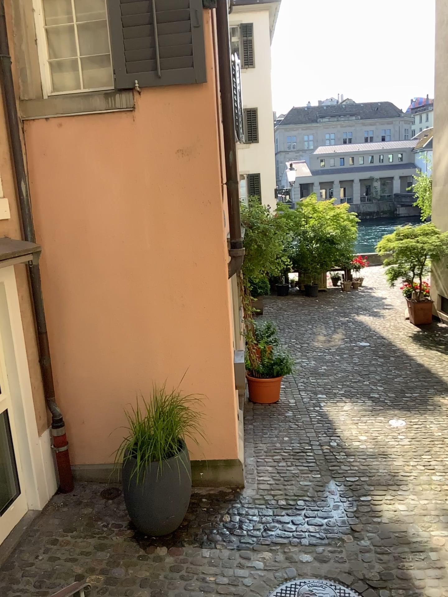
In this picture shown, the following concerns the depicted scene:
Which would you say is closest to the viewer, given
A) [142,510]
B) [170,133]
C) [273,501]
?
[142,510]

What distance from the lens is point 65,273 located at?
4367mm

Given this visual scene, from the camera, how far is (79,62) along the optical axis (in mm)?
4266

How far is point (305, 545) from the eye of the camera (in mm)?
3748

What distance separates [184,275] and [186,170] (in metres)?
0.88

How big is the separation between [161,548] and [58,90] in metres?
3.87

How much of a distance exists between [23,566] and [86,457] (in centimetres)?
119

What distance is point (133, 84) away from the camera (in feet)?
13.0

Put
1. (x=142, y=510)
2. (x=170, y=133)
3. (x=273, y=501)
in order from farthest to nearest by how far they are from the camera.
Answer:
1. (x=273, y=501)
2. (x=170, y=133)
3. (x=142, y=510)

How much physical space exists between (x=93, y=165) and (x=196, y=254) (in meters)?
1.14

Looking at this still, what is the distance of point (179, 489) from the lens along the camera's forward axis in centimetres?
384

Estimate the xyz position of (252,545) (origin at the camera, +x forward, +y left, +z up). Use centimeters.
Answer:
(377, -21, -190)

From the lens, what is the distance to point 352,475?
464 centimetres

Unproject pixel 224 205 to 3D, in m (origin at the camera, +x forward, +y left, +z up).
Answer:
(4.15, 0.01, 0.77)

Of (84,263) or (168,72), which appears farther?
(84,263)

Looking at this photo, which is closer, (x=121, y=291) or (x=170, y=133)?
(x=170, y=133)

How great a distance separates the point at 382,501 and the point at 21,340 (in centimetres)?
331

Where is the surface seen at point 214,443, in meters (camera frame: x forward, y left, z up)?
(4.59, 0.10, -1.36)

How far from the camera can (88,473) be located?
4633 millimetres

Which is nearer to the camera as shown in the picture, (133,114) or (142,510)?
(142,510)

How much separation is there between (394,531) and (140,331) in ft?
8.64

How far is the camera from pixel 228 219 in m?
4.32

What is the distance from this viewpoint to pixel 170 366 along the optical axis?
14.6 feet
